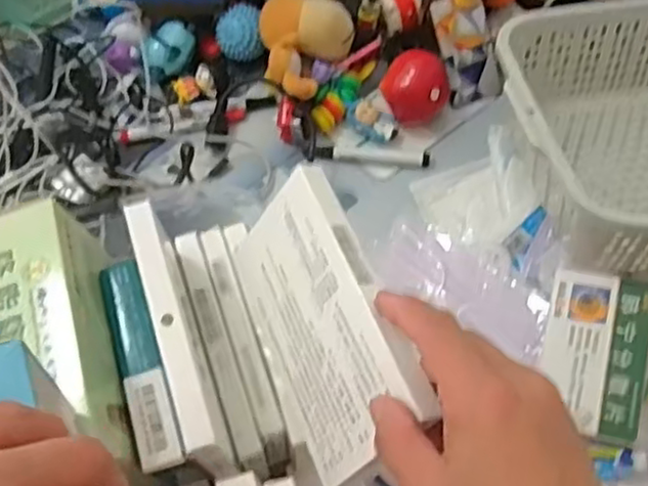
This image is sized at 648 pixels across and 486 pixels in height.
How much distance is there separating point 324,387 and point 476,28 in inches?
20.42

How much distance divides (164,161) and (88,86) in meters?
0.125

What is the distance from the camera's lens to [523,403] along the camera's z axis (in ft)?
0.874

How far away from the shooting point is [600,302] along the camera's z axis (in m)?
0.596

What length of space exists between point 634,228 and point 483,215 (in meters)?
0.173

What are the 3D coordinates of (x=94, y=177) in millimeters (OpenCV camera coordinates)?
(-232, -66, 737)

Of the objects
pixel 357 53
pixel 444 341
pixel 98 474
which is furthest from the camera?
pixel 357 53

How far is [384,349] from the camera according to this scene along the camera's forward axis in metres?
0.337

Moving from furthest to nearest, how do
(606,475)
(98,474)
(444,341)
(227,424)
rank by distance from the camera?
1. (606,475)
2. (227,424)
3. (444,341)
4. (98,474)

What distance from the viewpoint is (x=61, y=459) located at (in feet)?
0.677

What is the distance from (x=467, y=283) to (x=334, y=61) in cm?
26.7

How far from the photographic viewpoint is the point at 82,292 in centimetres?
38.7

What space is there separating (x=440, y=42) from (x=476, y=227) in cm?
20.5

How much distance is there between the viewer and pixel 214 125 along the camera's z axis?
76.2 cm

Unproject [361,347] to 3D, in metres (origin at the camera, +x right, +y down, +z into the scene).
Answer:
(0.018, 0.050, 0.348)

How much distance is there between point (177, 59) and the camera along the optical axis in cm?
78.2

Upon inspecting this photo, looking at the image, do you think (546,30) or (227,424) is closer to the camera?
(227,424)

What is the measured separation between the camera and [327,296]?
369 millimetres

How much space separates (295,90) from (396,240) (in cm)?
18.3

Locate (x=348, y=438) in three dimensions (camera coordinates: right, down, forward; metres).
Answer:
(0.012, 0.095, 0.354)

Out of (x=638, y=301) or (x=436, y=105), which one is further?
(x=436, y=105)

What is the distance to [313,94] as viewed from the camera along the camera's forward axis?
726 mm

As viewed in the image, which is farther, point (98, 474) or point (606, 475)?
point (606, 475)
